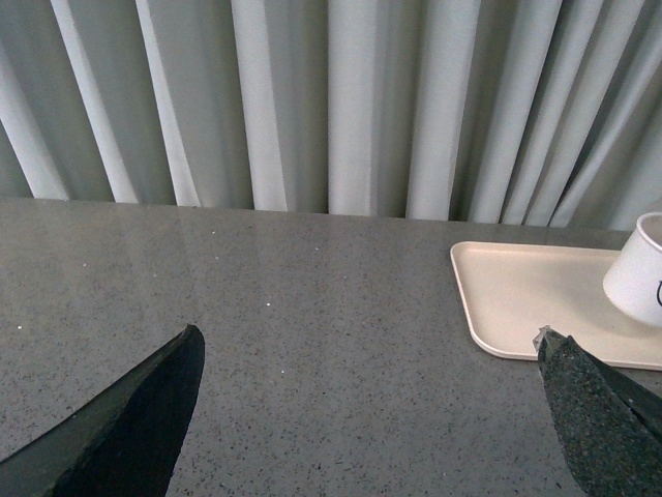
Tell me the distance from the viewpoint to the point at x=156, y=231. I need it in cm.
65.2 cm
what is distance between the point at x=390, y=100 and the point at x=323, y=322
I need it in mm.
346 mm
